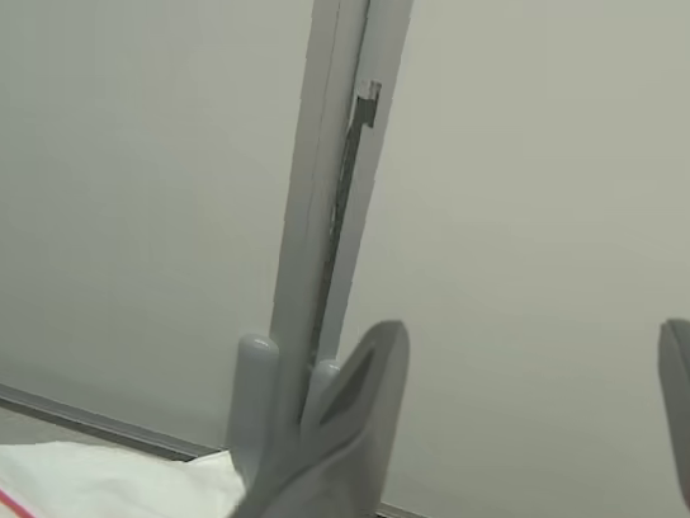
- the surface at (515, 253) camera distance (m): 0.496
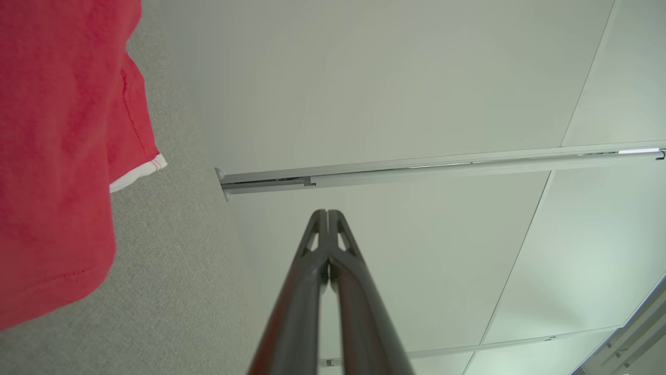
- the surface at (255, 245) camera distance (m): 0.866
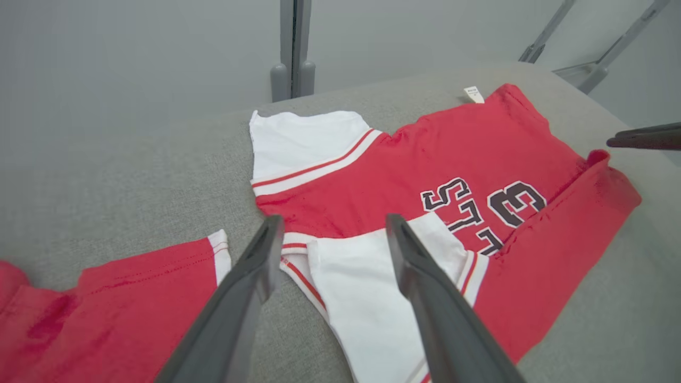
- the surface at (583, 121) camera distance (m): 0.389
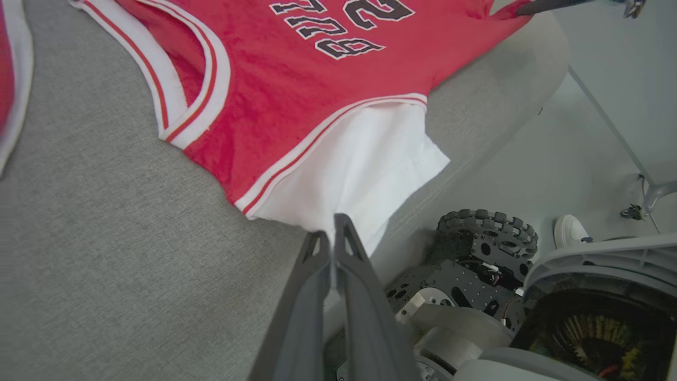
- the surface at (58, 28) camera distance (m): 0.168
